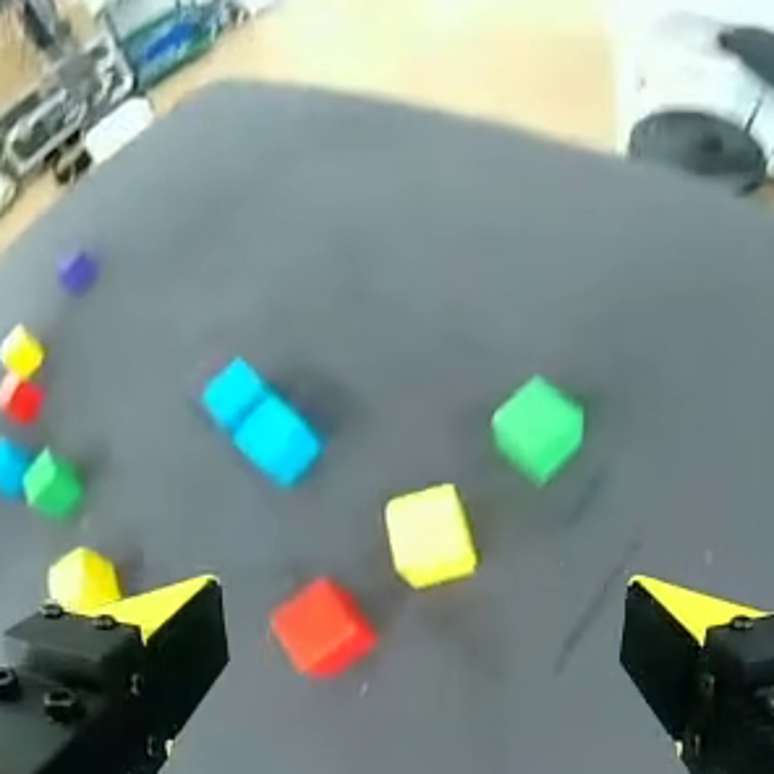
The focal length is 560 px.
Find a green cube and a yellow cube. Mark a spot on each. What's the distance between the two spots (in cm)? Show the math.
Green cube: pixel (539, 422), depth ≈ 25.1 cm
Yellow cube: pixel (430, 534), depth ≈ 23.0 cm
Gap in the image plane ≈ 6.8 cm
Depth gap = 25.1 − 23.0 = 2.1 cm
Straight-line distance = √(gap in the image plane² + depth gap²) = √(6.8² + 2.1²) = 7.1 cm
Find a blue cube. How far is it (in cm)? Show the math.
Location: (273, 437)
Opposite edges: (252, 416), (306, 469)
Span in the image = √((306 − 252)² + (469 − 416)²) = 76 px
Physical span ≈ 4.1 cm
Distance from the camera = focal length × physical span ÷ span in the image = 560 × 4.1 ÷ 76 = 30.2 cm
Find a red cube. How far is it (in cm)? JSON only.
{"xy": [317, 626], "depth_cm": 21.7}
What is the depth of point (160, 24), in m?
2.80
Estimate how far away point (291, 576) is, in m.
0.26
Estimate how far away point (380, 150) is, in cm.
45.7
